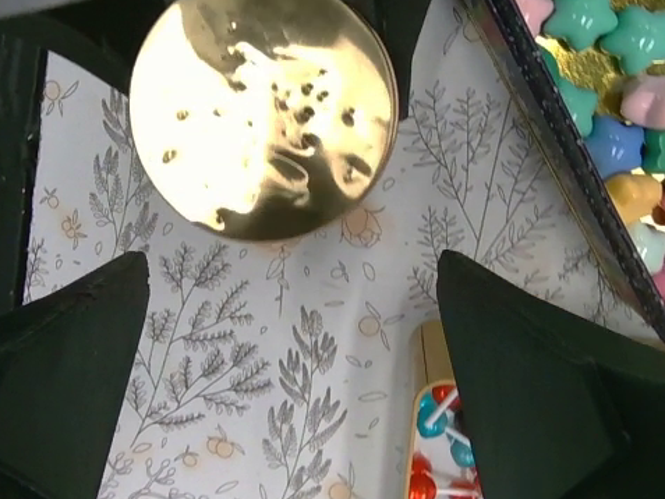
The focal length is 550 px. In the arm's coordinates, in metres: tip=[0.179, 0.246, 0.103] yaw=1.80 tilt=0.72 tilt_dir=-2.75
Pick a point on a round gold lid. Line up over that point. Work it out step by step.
Round gold lid: pixel (262, 105)
Spot straight below the gripper: (302, 245)
Offset right in the picture ≈ -0.013 m
Offset up in the picture ≈ 0.043 m
Picture right, in the arm's axes = (cos(yaw), sin(yaw)) = (cos(1.80), sin(1.80)) = (-0.227, 0.974)
Picture up, in the arm's axes = (-sin(yaw), cos(yaw)) = (-0.974, -0.227)
Move = offset right * picture right + offset up * picture up = -0.013 * (-0.227, 0.974) + 0.043 * (-0.974, -0.227) = (-0.039, -0.022) m
Target = tip + move = (0.179, 0.246) + (-0.039, -0.022) = (0.140, 0.224) m
Distance to move = sqrt((-0.039)^2 + (-0.022)^2) = 0.045 m
Lined up already (within 0.02 m)? 0.045 >= 0.02, so no
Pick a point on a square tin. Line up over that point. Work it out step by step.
Square tin: pixel (558, 152)
Spot straight below the gripper: (302, 245)
Offset right in the picture ≈ 0.083 m
Offset up in the picture ≈ 0.027 m
Picture right, in the arm's axes = (cos(yaw), sin(yaw)) = (cos(1.80), sin(1.80)) = (-0.227, 0.974)
Picture up, in the arm's axes = (-sin(yaw), cos(yaw)) = (-0.974, -0.227)
Move = offset right * picture right + offset up * picture up = 0.083 * (-0.227, 0.974) + 0.027 * (-0.974, -0.227) = (-0.045, 0.075) m
Target = tip + move = (0.179, 0.246) + (-0.045, 0.075) = (0.134, 0.321) m
Distance to move = sqrt((-0.045)^2 + 0.075^2) = 0.087 m
Lined up already (within 0.02 m)? 0.087 >= 0.02, so no
